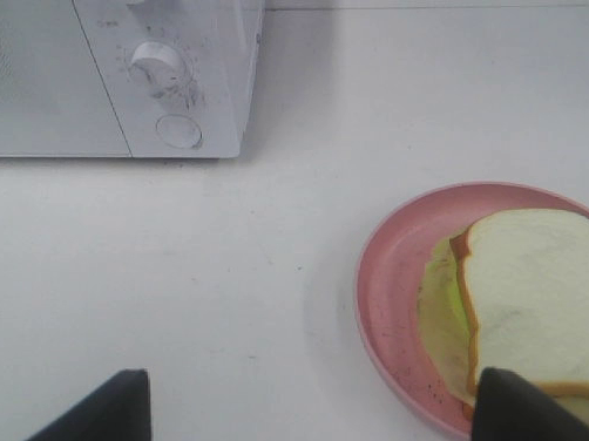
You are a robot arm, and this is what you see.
fingers to the salmon-pink round plate at x=395, y=257 forward along the gripper's pointing direction:
31.1 cm.
side offset from the fingertips to the salmon-pink round plate at x=395, y=257:
6.9 cm to the right.
